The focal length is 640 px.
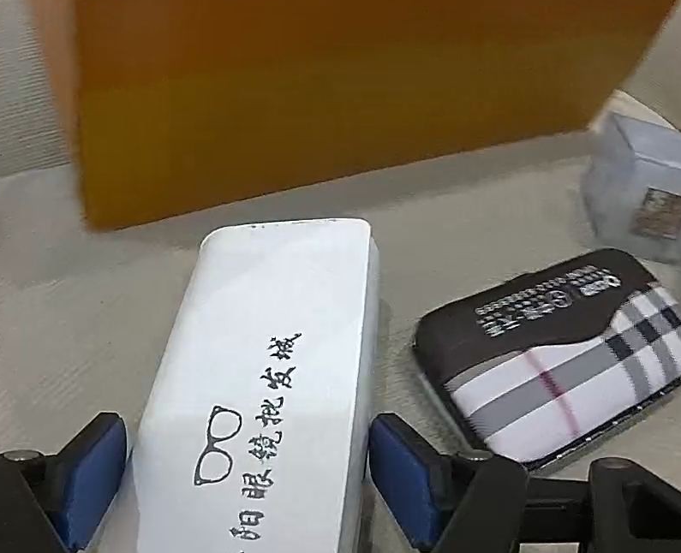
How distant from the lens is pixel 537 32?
9.33 inches

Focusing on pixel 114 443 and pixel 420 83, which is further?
pixel 420 83

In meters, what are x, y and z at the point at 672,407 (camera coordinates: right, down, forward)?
(0.116, 0.045, 0.199)

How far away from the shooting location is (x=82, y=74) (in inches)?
6.32

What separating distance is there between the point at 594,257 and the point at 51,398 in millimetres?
184

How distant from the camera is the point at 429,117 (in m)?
0.257

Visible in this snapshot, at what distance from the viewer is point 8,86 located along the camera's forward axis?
27.6 centimetres

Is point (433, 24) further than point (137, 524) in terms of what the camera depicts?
Yes

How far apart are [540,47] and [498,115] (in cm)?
4.2

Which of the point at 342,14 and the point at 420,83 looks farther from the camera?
the point at 420,83

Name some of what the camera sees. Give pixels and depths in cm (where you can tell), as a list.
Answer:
- white glasses case [269,407]
- open orange box [337,74]: 20.9 cm

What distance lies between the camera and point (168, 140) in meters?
0.200

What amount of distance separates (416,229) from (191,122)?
9.7 cm

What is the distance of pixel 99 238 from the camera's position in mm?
223

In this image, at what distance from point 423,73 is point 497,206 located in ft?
0.223

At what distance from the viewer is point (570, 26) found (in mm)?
245

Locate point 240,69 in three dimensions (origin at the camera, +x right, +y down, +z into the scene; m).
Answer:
(-0.029, -0.063, 0.188)

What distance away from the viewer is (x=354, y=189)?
0.262 m
